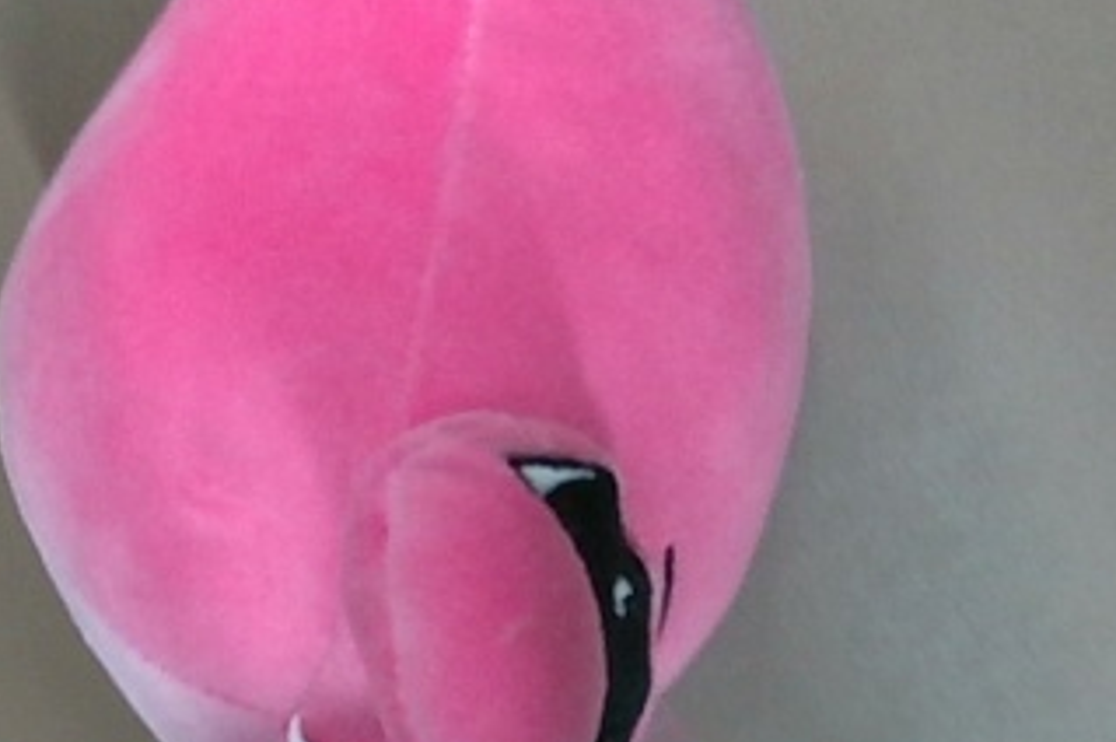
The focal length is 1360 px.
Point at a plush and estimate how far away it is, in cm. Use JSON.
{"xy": [421, 239], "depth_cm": 17.6}
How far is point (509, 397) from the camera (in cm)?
17.2
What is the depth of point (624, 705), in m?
0.162
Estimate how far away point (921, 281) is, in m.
0.304
